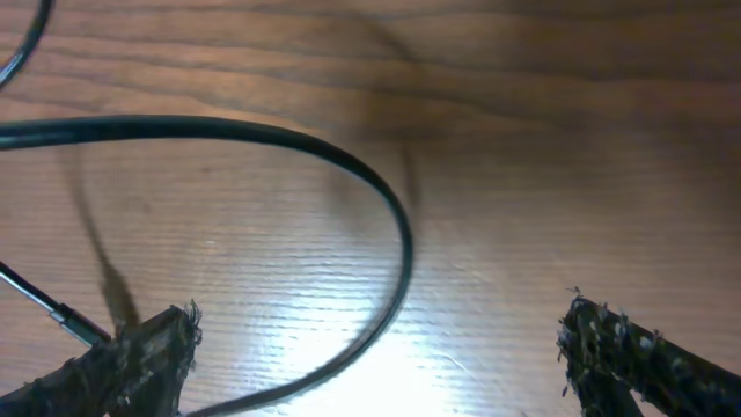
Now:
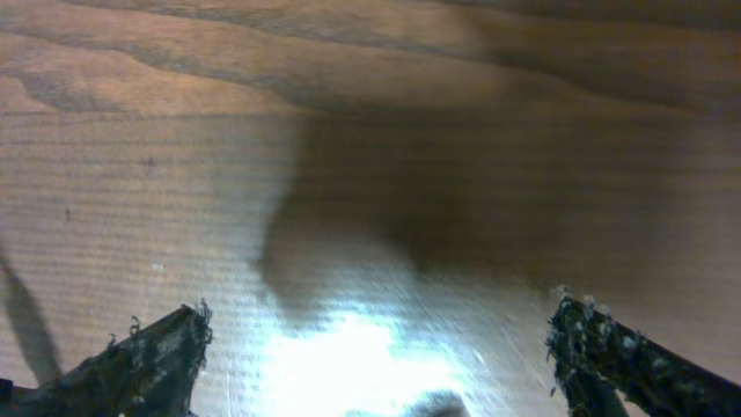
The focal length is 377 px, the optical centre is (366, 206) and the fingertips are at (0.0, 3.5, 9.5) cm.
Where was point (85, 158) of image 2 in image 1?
[160, 168]
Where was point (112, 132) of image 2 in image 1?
[180, 150]
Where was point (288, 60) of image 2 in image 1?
[300, 99]
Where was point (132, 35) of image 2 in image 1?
[195, 85]
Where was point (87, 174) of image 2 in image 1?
[162, 179]
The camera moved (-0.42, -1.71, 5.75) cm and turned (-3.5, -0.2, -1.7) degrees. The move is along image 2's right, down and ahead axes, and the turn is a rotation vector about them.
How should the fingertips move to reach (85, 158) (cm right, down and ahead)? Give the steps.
Match in image 1: (160, 168)
Lens distortion: small
Without the rotation = (160, 168) rotated by (3.5, 0.2, 1.7) degrees = (162, 139)
Disparity in x = 162 − 85 = 77 px
Pixels from centre = 162 − 366 = -204 px
Depth = (focal length × move right − pixels from centre × move ahead) ÷ disparity = (377 × (-0.42) − (-204) × 5.75) ÷ 77 = (-158.34 − (-1173)) ÷ 77 = 1014.66 ÷ 77 = 13.2 cm
Right of the camera = (x − centre x) × depth ÷ focal length = (85 − 366) × 13.2 ÷ 377 = -9.8 cm
Down from the camera = (y − centre y) × depth ÷ focal length = (158 − 206) × 13.2 ÷ 377 = -1.7 cm
Offset = (right, down, depth) − fingertips = (-9.8, -1.7, 13.2) − (0.0, 3.5, 9.5) = (-9.8, -5.2, 3.7) cm
Would the fingertips close on that exact spot? no
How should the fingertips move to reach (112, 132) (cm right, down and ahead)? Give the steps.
Match in image 1: (180, 150)
Lens distortion: small
Without the rotation = (180, 150) rotated by (3.5, 0.2, 1.7) degrees = (182, 121)
Disparity in x = 182 − 112 = 70 px
Pixels from centre = 182 − 366 = -184 px
Depth = (focal length × move right − pixels from centre × move ahead) ÷ disparity = (377 × (-0.42) − (-184) × 5.75) ÷ 70 = (-158.34 − (-1058)) ÷ 70 = 899.66 ÷ 70 = 12.9 cm
Right of the camera = (x − centre x) × depth ÷ focal length = (112 − 366) × 12.9 ÷ 377 = -8.7 cm
Down from the camera = (y − centre y) × depth ÷ focal length = (132 − 206) × 12.9 ÷ 377 = -2.5 cm
Offset = (right, down, depth) − fingertips = (-8.7, -2.5, 12.9) − (0.0, 3.5, 9.5) = (-8.7, -6.0, 3.4) cm
Would the fingertips close on that exact spot? no
